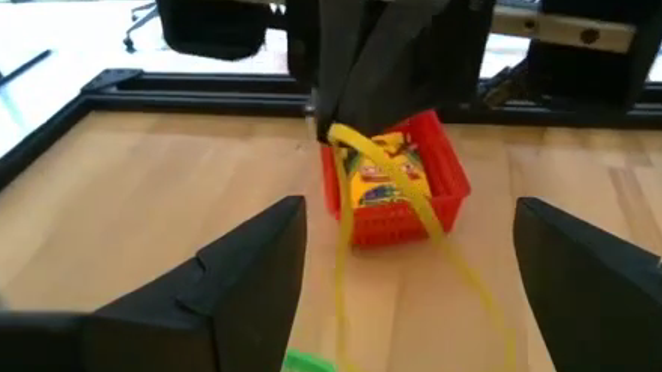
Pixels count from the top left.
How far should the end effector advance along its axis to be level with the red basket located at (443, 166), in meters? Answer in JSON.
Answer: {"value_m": 0.296}
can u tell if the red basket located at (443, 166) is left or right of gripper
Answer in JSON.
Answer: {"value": "right"}
